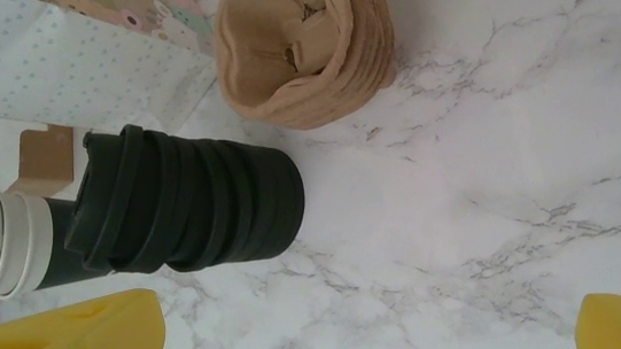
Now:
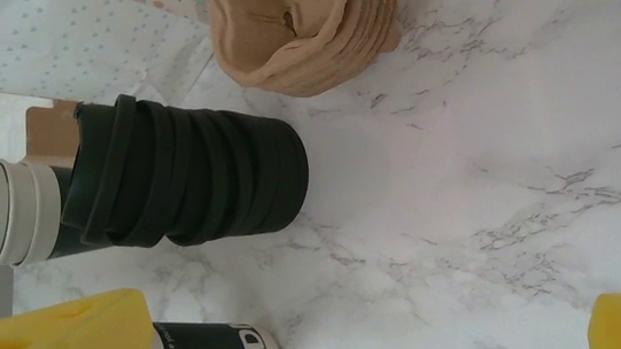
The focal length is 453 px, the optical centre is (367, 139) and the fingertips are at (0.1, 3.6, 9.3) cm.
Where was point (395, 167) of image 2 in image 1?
[389, 197]
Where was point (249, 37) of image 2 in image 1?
[253, 72]
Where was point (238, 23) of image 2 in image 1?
[242, 59]
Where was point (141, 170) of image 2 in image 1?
[147, 198]
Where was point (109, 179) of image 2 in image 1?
[117, 206]
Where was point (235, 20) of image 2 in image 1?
[240, 56]
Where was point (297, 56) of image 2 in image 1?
[301, 94]
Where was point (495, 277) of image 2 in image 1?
[484, 304]
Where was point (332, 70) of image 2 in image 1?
[332, 106]
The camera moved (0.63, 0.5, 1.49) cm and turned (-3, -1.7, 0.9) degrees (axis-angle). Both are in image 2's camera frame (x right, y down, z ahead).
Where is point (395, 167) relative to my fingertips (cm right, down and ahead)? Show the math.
Same point in image 1: (389, 197)
Lens distortion: small
Without the rotation = (389, 197) rotated by (3, 1.7, -0.9) degrees = (403, 173)
Disparity in x = 403 - 395 = 8 px, too small to triangulate
Estimated depth: about 28.8 cm
Right of the camera = (x - centre x) * depth / focal length = (395 - 367) * 28.8 / 453 = 1.8 cm
Down from the camera = (y - centre y) * depth / focal length = (167 - 139) * 28.8 / 453 = 1.8 cm
From the fingertips = (right, down, depth) - fingertips = (1.8, 1.8, 28.8) - (0.1, 3.6, 9.3) = (1.7, -1.8, 19.5) cm
If I closed now, would that point be between the fingertips? no
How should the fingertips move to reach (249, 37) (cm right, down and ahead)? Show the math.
Same point in image 1: (253, 72)
Lens distortion: small
Without the rotation = (253, 72) rotated by (3, 1.7, -0.9) degrees = (265, 50)
Disparity in x = 265 - 249 = 16 px
Pixels from centre = 265 - 367 = -102 px
Depth = (focal length * move right - pixels from centre * move ahead) / disparity = (453 * 0.63 - (-102) * 1.49) / 16 = (285.39 - (-151.98)) / 16 = 437.37 / 16 = 27.3 cm
Right of the camera = (x - centre x) * depth / focal length = (249 - 367) * 27.3 / 453 = -7.1 cm
Down from the camera = (y - centre y) * depth / focal length = (37 - 139) * 27.3 / 453 = -6.1 cm
From the fingertips = (right, down, depth) - fingertips = (-7.1, -6.1, 27.3) - (0.1, 3.6, 9.3) = (-7.2, -9.7, 18.0) cm
If I closed now, would that point be between the fingertips? no
